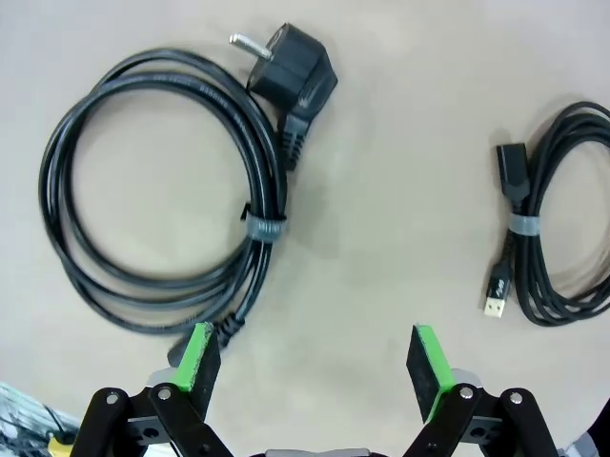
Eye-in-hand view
At what distance from the camera does the spot at [43, 112] appear?
1. 9.6cm
2. 16.3cm
Answer:
2. 16.3cm
At what distance from the camera does the spot at [91, 411] appear?
1. 7.6cm
2. 13.6cm
Answer:
1. 7.6cm
At what distance from the camera does the spot at [274, 421] appear?
1. 23.7cm
2. 10.8cm
Answer:
1. 23.7cm
At what distance from the camera does the spot at [82, 83] appear?
1. 59.0cm
2. 38.1cm
3. 15.9cm
4. 24.6cm
Answer:
3. 15.9cm
At what distance from the camera does the spot at [564, 57] appear?
1. 10.5cm
2. 15.4cm
Answer:
2. 15.4cm
At what distance from the camera does the spot at [117, 48] appear?
1. 32.5cm
2. 15.4cm
Answer:
2. 15.4cm
how far away is the spot at [447, 306] from the camera in this shot
1. 20.6cm
2. 29.3cm
Answer:
1. 20.6cm
